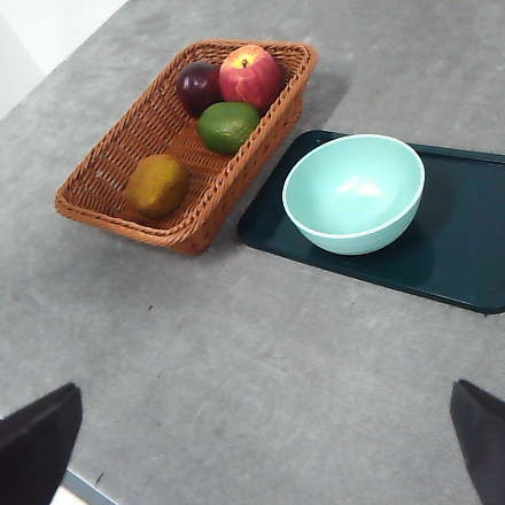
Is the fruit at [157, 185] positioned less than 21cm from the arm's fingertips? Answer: no
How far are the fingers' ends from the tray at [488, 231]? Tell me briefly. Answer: It measures 37.0cm.
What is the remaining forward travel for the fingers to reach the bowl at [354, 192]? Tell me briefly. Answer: Around 38.3cm to go.
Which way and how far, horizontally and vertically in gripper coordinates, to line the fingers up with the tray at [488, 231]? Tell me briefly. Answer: The gripper should go 18.6cm to the right and 5.2cm down.
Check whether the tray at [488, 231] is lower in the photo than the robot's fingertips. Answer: No.
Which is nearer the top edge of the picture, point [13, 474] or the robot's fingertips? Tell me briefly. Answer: The robot's fingertips are nearer the top of the picture than point [13, 474].
